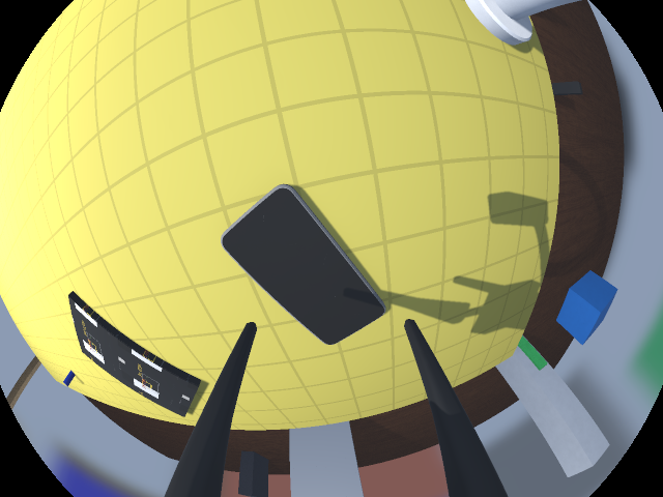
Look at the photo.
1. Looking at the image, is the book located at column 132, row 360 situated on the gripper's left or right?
Left.
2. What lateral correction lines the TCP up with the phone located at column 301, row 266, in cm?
Left 2.1 centimetres.
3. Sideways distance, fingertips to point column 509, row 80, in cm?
Right 17.7 centimetres.
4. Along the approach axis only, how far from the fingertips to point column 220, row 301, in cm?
5.7 centimetres.
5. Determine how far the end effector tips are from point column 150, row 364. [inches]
10.8 inches.
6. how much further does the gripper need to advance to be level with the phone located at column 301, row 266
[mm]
59 millimetres.
